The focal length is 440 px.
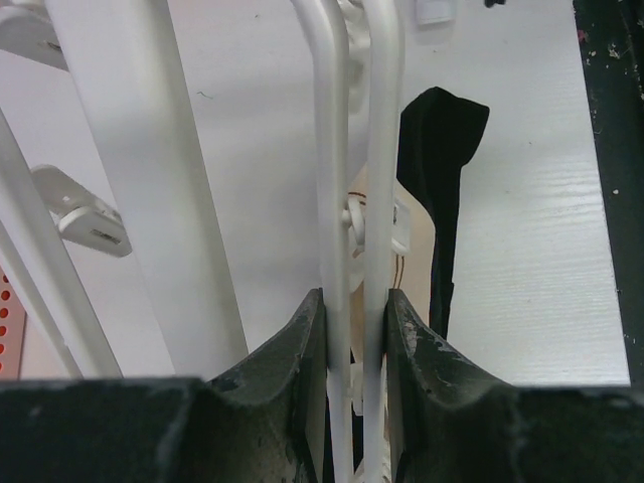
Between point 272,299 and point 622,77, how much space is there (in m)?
0.32

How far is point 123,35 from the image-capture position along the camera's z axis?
0.328 feet

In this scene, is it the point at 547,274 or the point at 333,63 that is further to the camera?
the point at 547,274

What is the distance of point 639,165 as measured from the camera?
29.6 centimetres

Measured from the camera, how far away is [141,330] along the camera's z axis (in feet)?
1.24

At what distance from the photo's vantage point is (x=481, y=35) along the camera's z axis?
32.8 centimetres

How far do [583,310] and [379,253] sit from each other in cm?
24.3

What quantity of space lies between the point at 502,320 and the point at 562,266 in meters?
0.06

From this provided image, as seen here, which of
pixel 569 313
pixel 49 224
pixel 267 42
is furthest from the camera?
pixel 267 42

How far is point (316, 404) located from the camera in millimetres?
111

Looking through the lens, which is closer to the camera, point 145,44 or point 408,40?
point 145,44

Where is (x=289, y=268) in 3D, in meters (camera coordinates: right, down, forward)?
(-0.025, 0.021, 0.348)

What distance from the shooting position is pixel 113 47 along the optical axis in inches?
3.99

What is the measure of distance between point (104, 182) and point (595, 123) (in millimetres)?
415

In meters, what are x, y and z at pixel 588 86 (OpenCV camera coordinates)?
(0.205, -0.120, 0.315)

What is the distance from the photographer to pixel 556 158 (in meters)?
0.30

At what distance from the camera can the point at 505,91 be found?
0.32 metres

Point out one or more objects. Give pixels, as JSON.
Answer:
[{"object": "hanger", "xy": [331, 121]}]
